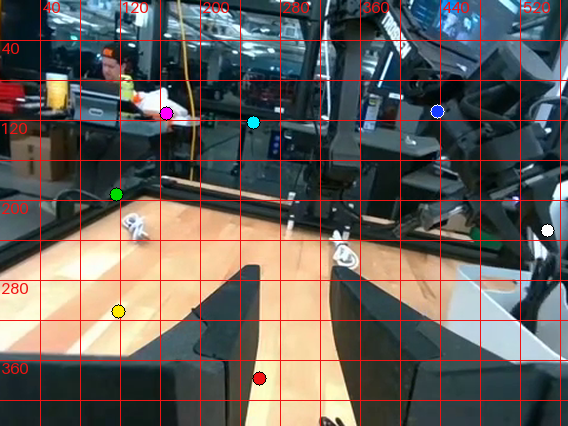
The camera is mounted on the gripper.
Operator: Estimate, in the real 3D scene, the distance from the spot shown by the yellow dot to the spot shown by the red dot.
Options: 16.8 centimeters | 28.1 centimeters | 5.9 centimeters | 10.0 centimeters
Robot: 16.8 centimeters
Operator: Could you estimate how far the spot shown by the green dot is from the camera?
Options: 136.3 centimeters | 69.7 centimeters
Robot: 69.7 centimeters
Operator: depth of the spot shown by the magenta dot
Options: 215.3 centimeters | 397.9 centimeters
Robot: 215.3 centimeters
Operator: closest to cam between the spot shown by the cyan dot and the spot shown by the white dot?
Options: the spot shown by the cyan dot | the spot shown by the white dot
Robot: the spot shown by the white dot
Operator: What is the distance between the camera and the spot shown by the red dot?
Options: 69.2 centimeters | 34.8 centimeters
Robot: 34.8 centimeters
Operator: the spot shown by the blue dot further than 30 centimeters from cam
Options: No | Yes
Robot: Yes
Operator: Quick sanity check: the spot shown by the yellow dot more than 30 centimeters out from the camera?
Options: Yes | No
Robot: Yes
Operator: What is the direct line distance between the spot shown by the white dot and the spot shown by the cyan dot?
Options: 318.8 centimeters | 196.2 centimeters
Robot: 318.8 centimeters
